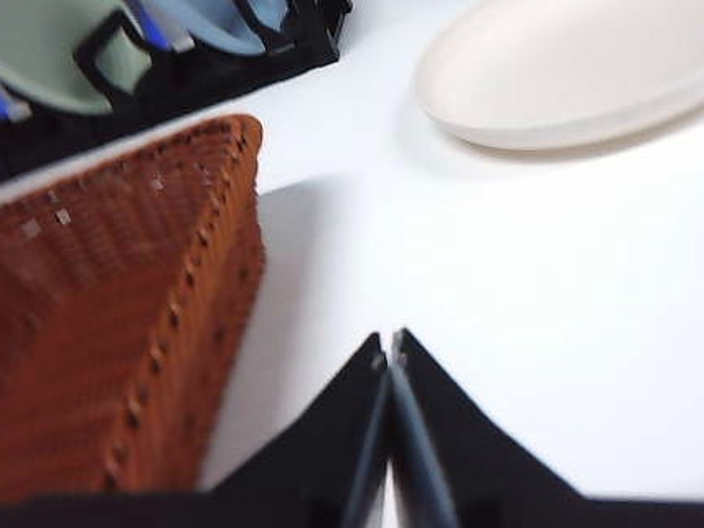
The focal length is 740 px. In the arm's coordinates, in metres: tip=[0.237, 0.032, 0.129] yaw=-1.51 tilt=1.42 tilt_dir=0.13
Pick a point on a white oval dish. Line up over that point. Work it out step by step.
White oval dish: at (619, 32)
Going straight down, the gripper lands: below the image
Gap right in the image ≈ 0.100 m
Gap up in the image ≈ 0.320 m
Image right, in the arm's axes = (cos(yaw), sin(yaw)) = (cos(-1.51), sin(-1.51)) = (0.061, -0.998)
Image up, in the arm's axes = (-sin(yaw), cos(yaw)) = (0.998, 0.061)
Move = gap right · image right + gap up · image up = 0.100 · (0.061, -0.998) + 0.320 · (0.998, 0.061) = (0.325, -0.080) m
Target = tip + move = (0.237, 0.032) + (0.325, -0.080) = (0.562, -0.048) m
Distance to move = √(0.325² + (-0.080)²) = 0.335 m
Already lined up (within 0.02 m)? 0.335 ≥ 0.02, so no
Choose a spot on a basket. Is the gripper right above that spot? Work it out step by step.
Basket: at (50, 344)
Going straight down, the gripper lands: below the image
Gap right in the image ≈ -0.235 m
Gap up in the image ≈ 0.209 m
Image right, in the arm's axes = (cos(yaw), sin(yaw)) = (cos(-1.51), sin(-1.51)) = (0.061, -0.998)
Image up, in the arm's axes = (-sin(yaw), cos(yaw)) = (0.998, 0.061)
Move = gap right · image right + gap up · image up = -0.235 · (0.061, -0.998) + 0.209 · (0.998, 0.061) = (0.194, 0.247) m
Target = tip + move = (0.237, 0.032) + (0.194, 0.247) = (0.431, 0.279) m
Distance to move = √(0.194² + 0.247²) = 0.314 m
Lined up (within 0.02 m)? 0.314 ≥ 0.02, so no
